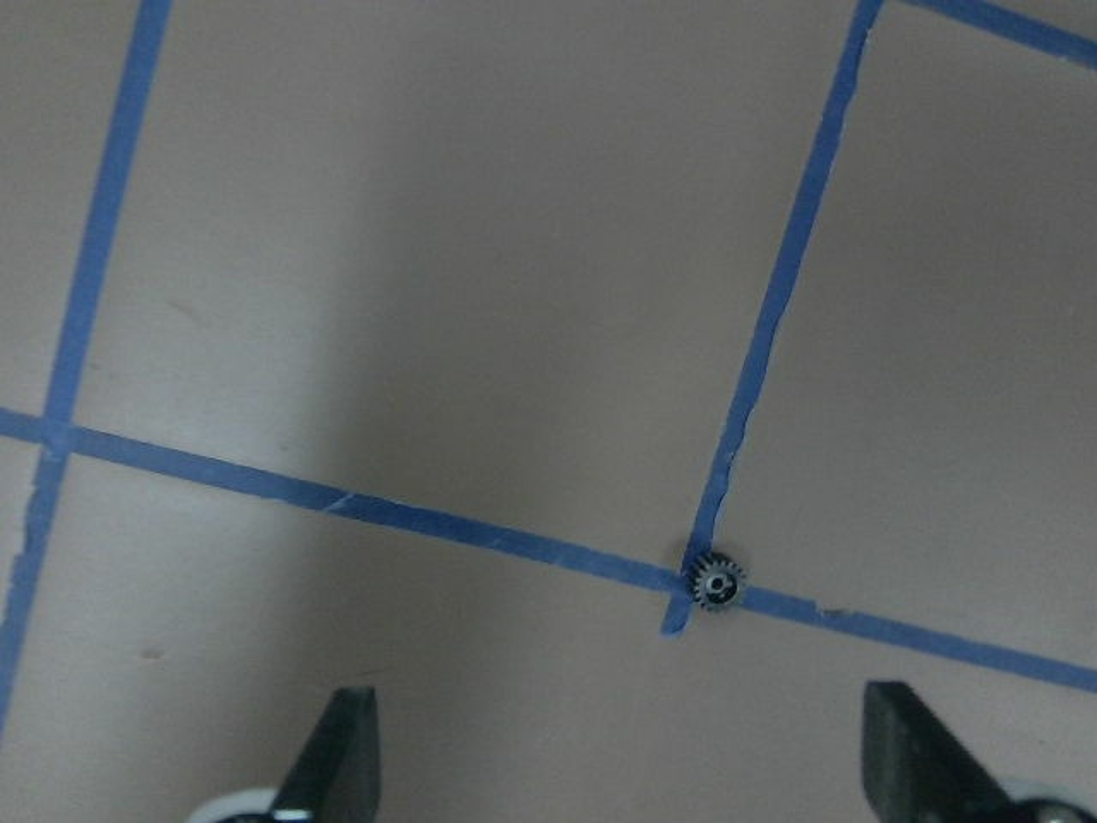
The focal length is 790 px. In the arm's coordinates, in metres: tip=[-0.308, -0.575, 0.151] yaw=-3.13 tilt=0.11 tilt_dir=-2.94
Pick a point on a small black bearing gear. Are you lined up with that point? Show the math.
Small black bearing gear: pixel (717, 578)
Going straight down, the gripper lands at: (547, 528)
Gap right in the image ≈ 0.066 m
Gap up in the image ≈ -0.022 m
Image right, in the arm's axes = (cos(yaw), sin(yaw)) = (cos(-3.13), sin(-3.13)) = (-1.000, -0.012)
Image up, in the arm's axes = (-sin(yaw), cos(yaw)) = (0.012, -1.000)
Move = gap right · image right + gap up · image up = 0.066 · (-1.000, -0.012) + (-0.022) · (0.012, -1.000) = (-0.066, 0.021) m
Target = tip + move = (-0.308, -0.575) + (-0.066, 0.021) = (-0.374, -0.554) m
Length of the move = √((-0.066)² + 0.021²) = 0.069 m
Lined up (within 0.02 m)? 0.069 ≥ 0.02, so no
